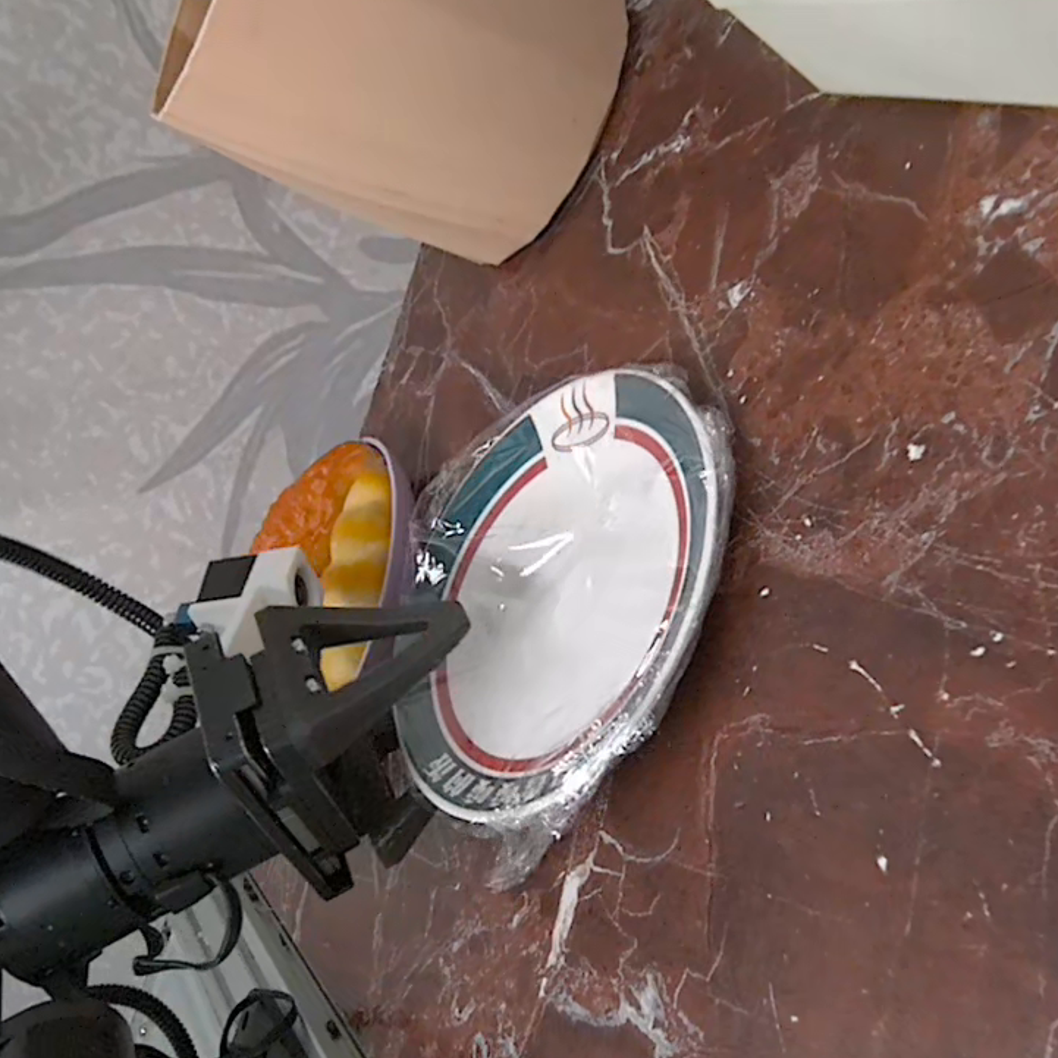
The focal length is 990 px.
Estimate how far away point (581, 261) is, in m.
0.49
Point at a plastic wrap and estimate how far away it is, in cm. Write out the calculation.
Position in the image: (578, 515)
Edge pixels: (538, 858), (587, 376)
Span in the image = sqrt((587 - 538)^2 + (858 - 376)^2) = 484 px
True span ≈ 19.0 cm
Distance = focal length * true span / span in the image = 990 * 19.0 / 484 = 38.9 cm
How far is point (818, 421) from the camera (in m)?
0.33
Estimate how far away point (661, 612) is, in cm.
36.2
